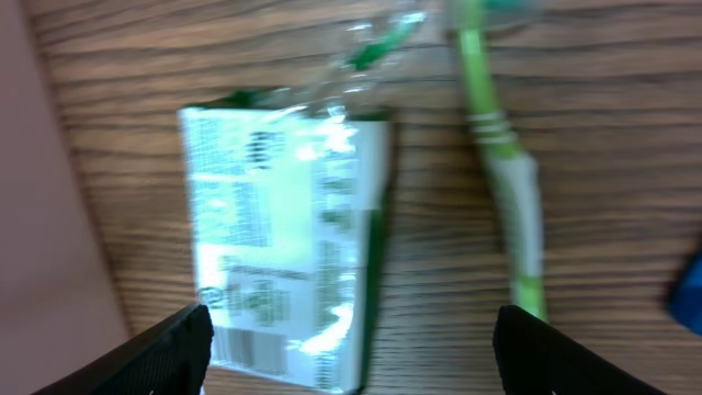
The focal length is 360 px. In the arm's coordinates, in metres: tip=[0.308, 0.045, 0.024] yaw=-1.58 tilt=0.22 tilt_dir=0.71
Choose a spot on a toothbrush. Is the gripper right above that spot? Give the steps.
Toothbrush: at (508, 160)
Where the gripper would land: (351, 311)
Offset right in the image ≈ 0.042 m
Offset up in the image ≈ 0.042 m
Image right, in the arm's axes = (cos(yaw), sin(yaw)) = (cos(-1.58), sin(-1.58)) = (-0.009, -1.000)
Image up, in the arm's axes = (-sin(yaw), cos(yaw)) = (1.000, -0.009)
Move = offset right × image right + offset up × image up = 0.042 × (-0.009, -1.000) + 0.042 × (1.000, -0.009) = (0.042, -0.042) m
New position = tip + move = (0.308, 0.045) + (0.042, -0.042) = (0.350, 0.003) m
Length of the move = √(0.042² + (-0.042)²) = 0.059 m
Lined up (within 0.02 m)? 0.059 ≥ 0.02, so no
